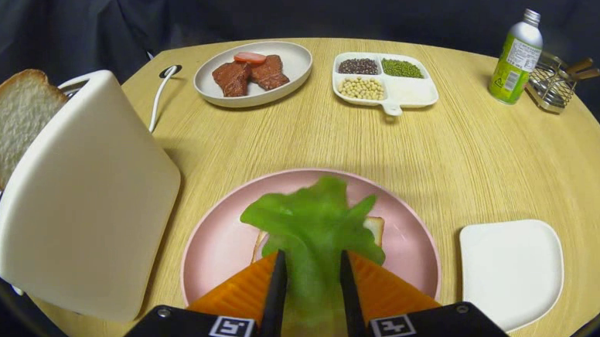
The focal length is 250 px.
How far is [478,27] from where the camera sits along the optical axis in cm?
42.8

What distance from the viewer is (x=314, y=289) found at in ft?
0.442

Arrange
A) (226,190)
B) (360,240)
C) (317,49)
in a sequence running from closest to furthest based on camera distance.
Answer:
(360,240) → (226,190) → (317,49)

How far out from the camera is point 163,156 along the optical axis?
21.6cm

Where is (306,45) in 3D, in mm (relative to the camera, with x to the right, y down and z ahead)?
(11, -301, 485)

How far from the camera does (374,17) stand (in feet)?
1.664

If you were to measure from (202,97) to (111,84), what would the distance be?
21.8 cm

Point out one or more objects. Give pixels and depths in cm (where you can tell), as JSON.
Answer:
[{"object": "round pink plate", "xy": [214, 246], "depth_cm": 19.8}, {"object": "white toaster", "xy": [83, 204]}, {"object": "ruffled green lettuce leaf", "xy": [313, 227], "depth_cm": 16.6}, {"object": "brown-crusted bread slice", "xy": [11, 123]}, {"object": "square white tray", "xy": [512, 270]}]

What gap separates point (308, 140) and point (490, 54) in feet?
2.062

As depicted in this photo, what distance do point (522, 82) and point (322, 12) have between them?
506mm

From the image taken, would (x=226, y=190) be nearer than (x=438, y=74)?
Yes

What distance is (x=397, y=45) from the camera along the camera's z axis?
47.4cm

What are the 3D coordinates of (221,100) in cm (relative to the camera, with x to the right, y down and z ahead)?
(-11.0, -10.6, 33.0)

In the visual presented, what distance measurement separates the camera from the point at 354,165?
0.272m

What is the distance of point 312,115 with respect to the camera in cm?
33.2

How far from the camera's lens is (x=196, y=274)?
173mm

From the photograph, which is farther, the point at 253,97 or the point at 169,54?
the point at 169,54

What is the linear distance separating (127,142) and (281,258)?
0.492ft
